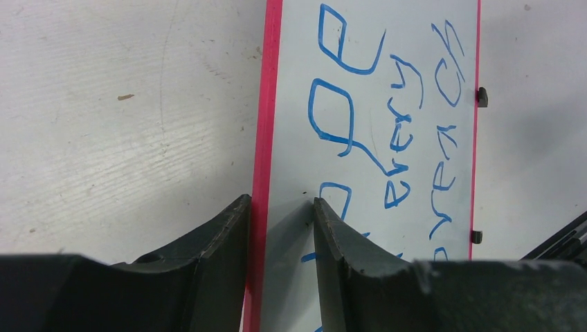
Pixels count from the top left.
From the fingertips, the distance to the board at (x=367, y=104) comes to 91 mm.
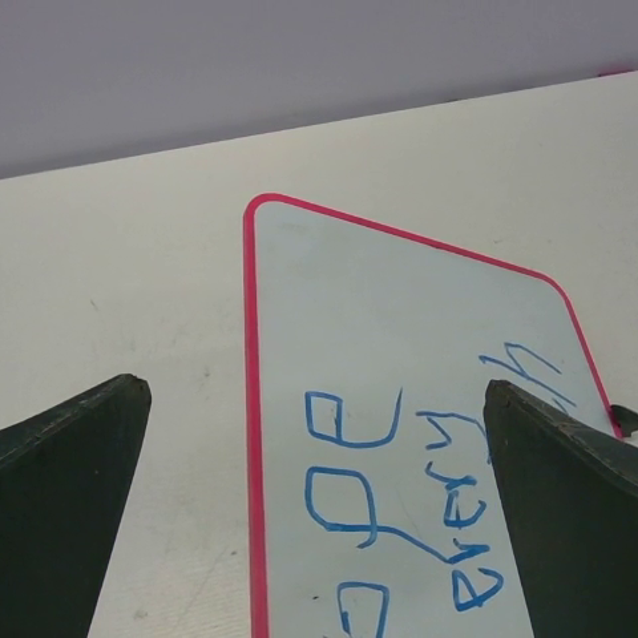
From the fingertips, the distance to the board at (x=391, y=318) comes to 212 mm.
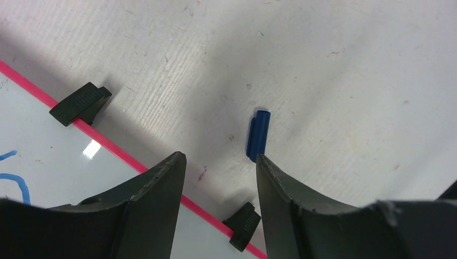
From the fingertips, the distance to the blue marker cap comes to 52 mm.
